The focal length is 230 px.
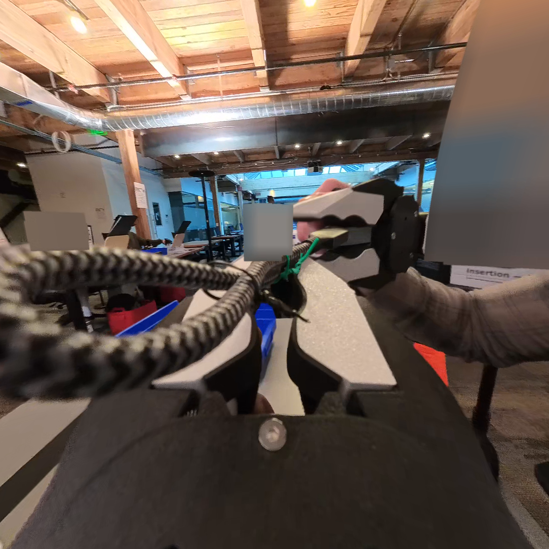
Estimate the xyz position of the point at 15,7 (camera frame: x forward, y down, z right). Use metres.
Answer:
(2.399, -2.780, -2.694)

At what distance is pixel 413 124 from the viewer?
12.443 feet

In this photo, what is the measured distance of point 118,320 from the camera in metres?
2.448

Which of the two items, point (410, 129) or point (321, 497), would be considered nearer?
point (321, 497)

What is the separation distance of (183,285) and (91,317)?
3.196 metres

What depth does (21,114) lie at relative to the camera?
153.87 inches

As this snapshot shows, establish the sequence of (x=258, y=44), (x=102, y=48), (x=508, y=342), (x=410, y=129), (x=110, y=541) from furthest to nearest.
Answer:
(x=410, y=129), (x=102, y=48), (x=258, y=44), (x=508, y=342), (x=110, y=541)

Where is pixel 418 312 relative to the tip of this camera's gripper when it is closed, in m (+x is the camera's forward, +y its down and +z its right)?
(0.174, 0.062, 0.198)

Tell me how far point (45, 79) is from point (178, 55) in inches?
82.92

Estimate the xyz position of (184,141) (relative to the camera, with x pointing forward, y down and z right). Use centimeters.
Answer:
(413.4, -239.4, -160.9)

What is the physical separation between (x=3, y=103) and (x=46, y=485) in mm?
6337

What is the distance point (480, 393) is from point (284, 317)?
0.599 m

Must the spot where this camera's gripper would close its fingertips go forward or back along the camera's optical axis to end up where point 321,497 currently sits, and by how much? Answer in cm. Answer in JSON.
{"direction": "back", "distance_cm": 10.2}

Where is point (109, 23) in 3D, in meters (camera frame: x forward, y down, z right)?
(2.691, -2.928, -1.929)

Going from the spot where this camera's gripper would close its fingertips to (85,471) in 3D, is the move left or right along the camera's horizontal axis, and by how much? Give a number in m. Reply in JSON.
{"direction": "left", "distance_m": 0.039}

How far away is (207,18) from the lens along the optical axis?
2.689m

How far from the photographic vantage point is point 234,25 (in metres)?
2.799

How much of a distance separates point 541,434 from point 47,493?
189.1 cm

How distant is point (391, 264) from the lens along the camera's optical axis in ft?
0.696

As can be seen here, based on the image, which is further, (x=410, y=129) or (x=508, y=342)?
(x=410, y=129)

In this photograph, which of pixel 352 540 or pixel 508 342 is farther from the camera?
pixel 508 342

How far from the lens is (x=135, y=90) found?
12.104ft

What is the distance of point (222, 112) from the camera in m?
3.387

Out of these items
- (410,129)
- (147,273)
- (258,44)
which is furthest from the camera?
(410,129)

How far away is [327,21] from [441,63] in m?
1.730

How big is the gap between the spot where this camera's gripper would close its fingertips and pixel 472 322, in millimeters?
337

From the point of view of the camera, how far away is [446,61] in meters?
3.134
